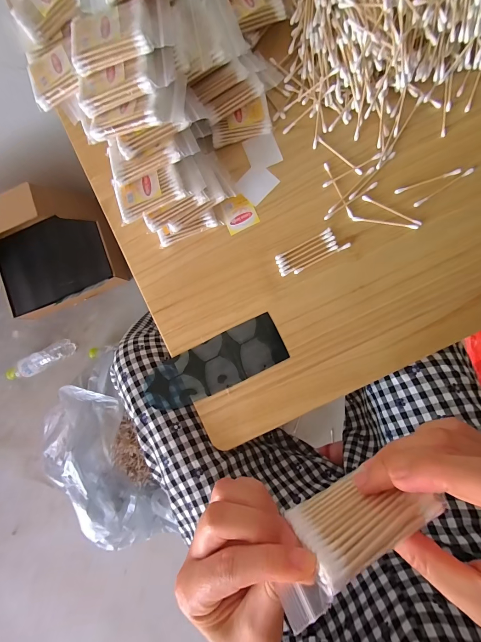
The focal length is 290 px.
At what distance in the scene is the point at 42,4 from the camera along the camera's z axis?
0.956 ft

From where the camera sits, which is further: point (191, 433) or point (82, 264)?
point (82, 264)

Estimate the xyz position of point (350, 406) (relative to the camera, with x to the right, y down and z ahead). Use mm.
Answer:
(162, 125, 426)

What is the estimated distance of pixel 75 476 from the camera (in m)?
0.685

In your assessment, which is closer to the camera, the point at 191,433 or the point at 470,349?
the point at 191,433

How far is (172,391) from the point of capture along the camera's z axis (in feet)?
1.162

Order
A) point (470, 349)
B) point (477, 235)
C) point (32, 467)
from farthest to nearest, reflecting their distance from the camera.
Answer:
point (32, 467) > point (470, 349) > point (477, 235)

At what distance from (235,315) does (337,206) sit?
175mm

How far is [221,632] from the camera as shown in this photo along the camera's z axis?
167 mm

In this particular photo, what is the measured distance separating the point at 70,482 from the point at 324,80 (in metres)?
0.896

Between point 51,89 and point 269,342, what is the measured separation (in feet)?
1.124

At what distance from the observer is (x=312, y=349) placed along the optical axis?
1.106 ft

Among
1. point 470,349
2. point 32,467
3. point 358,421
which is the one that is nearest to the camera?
point 358,421

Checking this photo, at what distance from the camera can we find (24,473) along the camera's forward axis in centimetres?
95.2

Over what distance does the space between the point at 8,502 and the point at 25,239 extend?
85.1 cm

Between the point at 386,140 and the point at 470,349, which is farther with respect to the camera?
the point at 470,349

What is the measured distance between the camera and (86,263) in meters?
0.818

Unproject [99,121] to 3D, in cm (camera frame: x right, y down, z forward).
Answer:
(-13.2, -18.7, 27.2)

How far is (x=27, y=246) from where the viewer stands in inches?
32.85

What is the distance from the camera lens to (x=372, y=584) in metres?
0.286

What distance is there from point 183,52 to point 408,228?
290 millimetres

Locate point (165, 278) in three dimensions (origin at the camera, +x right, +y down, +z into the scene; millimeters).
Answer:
(-94, -53, 361)

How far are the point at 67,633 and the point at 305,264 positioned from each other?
1.350 m
